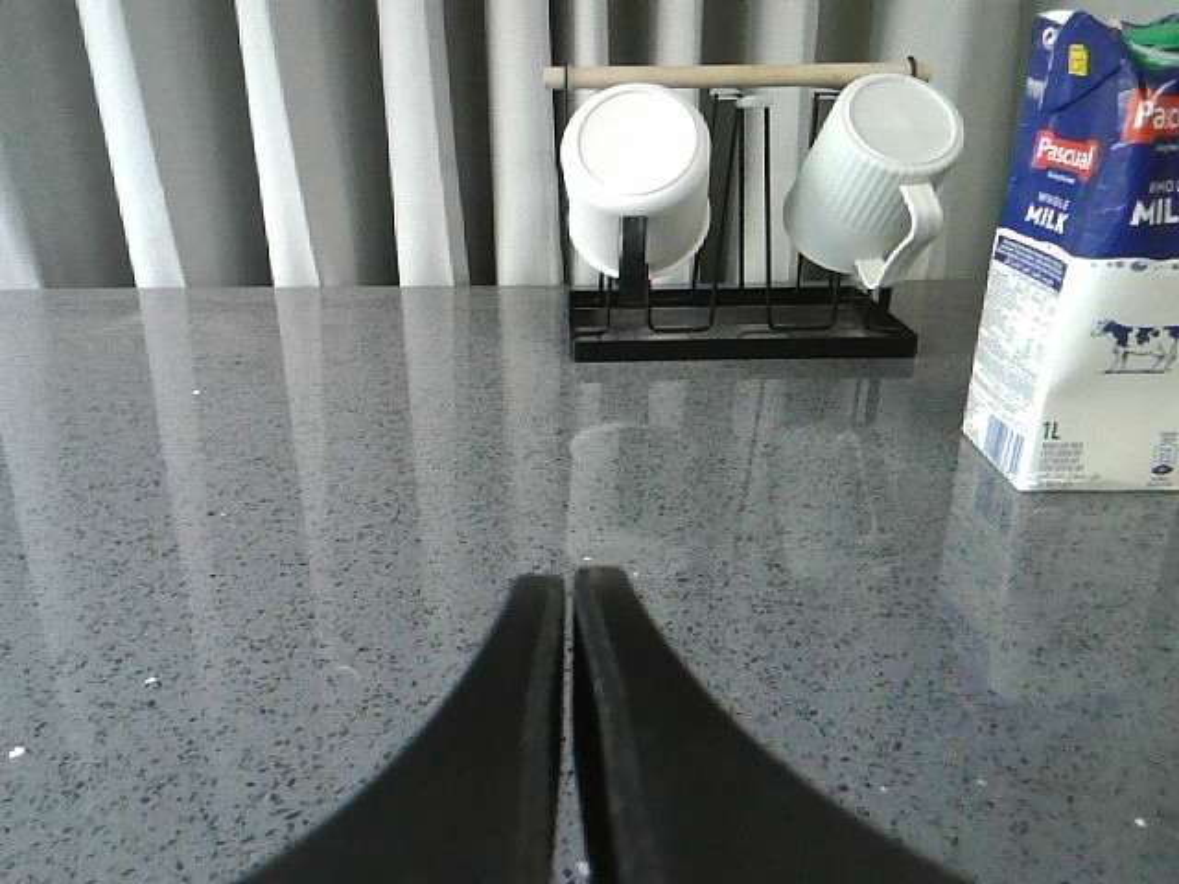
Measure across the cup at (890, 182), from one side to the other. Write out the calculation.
Physical span ≈ 8.4 cm
Edges: (814, 145), (940, 207)
Span in pixels = √((940 − 814)² + (207 − 145)²) = 140 px
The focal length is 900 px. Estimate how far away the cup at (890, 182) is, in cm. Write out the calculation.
Depth = focal length × physical span / span in pixels = 900 × 8.4 / 140 = 54.0 cm
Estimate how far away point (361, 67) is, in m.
0.73
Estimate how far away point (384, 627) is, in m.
0.33
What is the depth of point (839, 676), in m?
0.30
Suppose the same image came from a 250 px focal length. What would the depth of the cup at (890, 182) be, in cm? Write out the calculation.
Depth = focal length × physical span / span in pixels = 250 × 8.4 / 140 = 15.0 cm
